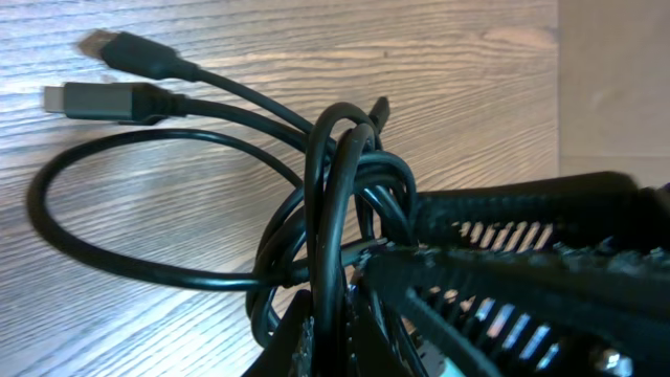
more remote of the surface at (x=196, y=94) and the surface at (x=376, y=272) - the surface at (x=196, y=94)
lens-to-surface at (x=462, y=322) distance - 102 millimetres
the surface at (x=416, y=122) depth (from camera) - 418 millimetres
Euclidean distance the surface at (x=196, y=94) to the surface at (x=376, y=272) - 217 millimetres
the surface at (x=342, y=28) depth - 337 millimetres
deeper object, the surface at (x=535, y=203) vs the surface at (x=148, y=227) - the surface at (x=148, y=227)
